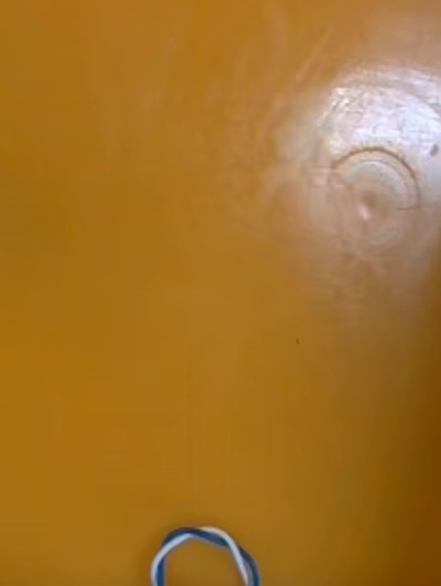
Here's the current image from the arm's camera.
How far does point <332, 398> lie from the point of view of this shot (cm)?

Approx. 15.0 cm.

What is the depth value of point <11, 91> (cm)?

Approx. 12.8 cm.

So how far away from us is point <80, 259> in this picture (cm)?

Approx. 13.5 cm.

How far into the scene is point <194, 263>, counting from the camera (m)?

Approx. 0.140 m.

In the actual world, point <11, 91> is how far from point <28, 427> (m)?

Approx. 0.055 m.

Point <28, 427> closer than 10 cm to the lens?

No.

